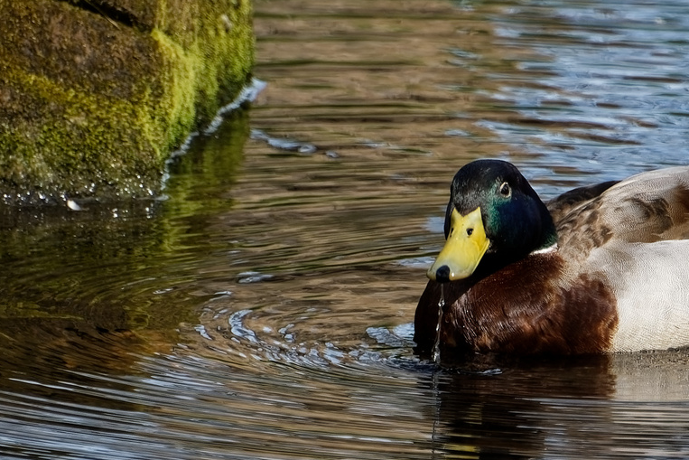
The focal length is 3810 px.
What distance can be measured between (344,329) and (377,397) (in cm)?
152

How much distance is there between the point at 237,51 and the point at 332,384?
9.00 metres

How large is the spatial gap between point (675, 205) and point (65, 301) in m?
2.37

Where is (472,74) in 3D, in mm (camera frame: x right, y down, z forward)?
(736, -892, 21904)

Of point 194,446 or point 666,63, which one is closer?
point 194,446

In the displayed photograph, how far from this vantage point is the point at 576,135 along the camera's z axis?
64.2 ft

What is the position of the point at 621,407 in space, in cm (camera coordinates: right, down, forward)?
(93, 59, 1280)

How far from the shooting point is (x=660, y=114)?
20279 millimetres

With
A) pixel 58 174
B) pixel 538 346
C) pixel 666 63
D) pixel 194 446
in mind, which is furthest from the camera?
pixel 666 63

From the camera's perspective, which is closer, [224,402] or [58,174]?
[224,402]

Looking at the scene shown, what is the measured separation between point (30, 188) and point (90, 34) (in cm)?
105

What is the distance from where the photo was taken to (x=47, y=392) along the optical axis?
12.6 m

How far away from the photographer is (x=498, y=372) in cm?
1365

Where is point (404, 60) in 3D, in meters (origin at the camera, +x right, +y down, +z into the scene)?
(0.35, -1.00, 22.46)

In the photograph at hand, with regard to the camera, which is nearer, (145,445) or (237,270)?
(145,445)

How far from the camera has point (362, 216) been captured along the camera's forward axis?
17158mm

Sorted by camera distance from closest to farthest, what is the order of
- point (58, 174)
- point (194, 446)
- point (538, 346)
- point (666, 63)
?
point (194, 446) → point (538, 346) → point (58, 174) → point (666, 63)

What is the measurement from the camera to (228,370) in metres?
13.2

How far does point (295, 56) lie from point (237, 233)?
6.58 meters

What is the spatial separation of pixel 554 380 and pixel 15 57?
212 inches

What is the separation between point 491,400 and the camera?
1296 centimetres

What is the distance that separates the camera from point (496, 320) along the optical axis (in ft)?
45.6

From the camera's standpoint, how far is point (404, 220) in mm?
17077
